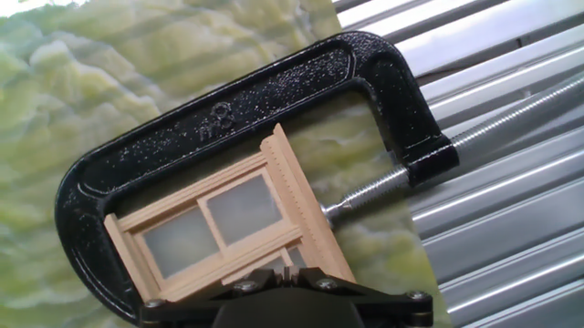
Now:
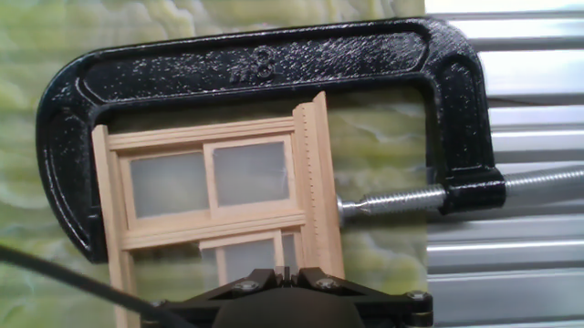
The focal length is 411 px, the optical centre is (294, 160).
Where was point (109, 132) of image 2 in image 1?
[118, 217]
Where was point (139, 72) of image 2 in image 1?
[125, 159]
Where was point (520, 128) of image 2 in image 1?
[454, 92]
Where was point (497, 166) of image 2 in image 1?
[445, 131]
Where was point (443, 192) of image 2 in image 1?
[405, 170]
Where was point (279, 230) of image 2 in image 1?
[284, 247]
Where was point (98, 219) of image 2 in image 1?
[133, 290]
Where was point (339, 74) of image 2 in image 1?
[288, 103]
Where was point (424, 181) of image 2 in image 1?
[391, 164]
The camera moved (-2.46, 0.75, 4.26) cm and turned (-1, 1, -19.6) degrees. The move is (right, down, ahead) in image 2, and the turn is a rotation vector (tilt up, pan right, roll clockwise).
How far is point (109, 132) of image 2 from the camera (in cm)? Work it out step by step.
Same point in image 1: (118, 217)
Lens distortion: small
Without the rotation = (118, 217) rotated by (1, -1, 19.6) degrees = (102, 146)
Parallax in y = 146 - 132 = 14 px
Pixels from centre = 146 - 160 = -14 px
Depth = (focal length * move down - pixels from centre * move ahead) / parallax = (411 * 0.75 - (-14) * 4.26) / 14 = (308.25 - (-59.64)) / 14 = 367.89 / 14 = 26.3 cm
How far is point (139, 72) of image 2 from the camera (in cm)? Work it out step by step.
Same point in image 1: (125, 159)
Lens distortion: small
Without the rotation = (125, 159) rotated by (1, -1, 19.6) degrees = (128, 94)
Parallax in y = 94 - 72 = 22 px
Pixels from centre = 94 - 160 = -66 px
Depth = (focal length * move down - pixels from centre * move ahead) / parallax = (411 * 0.75 - (-66) * 4.26) / 22 = (308.25 - (-281.16)) / 22 = 589.41 / 22 = 26.8 cm
